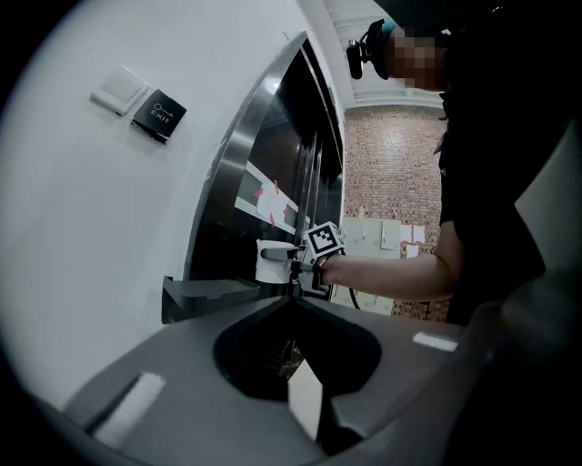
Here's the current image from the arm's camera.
[request] Is pixel (285, 192) at less than 46 cm from the camera?
[reply] No.
[request] Is pixel (360, 159) at less than 500 cm from the camera?
[reply] Yes.
[request] Is pixel (343, 207) at less than 500 cm from the camera?
[reply] Yes.
[request] Is pixel (360, 148) at less than 580 cm from the camera?
[reply] Yes.
[request] Is pixel (376, 129) at less than 600 cm from the camera?
[reply] Yes.
[request] Is pixel (248, 215) at less than 120 cm from the camera?
[reply] Yes.
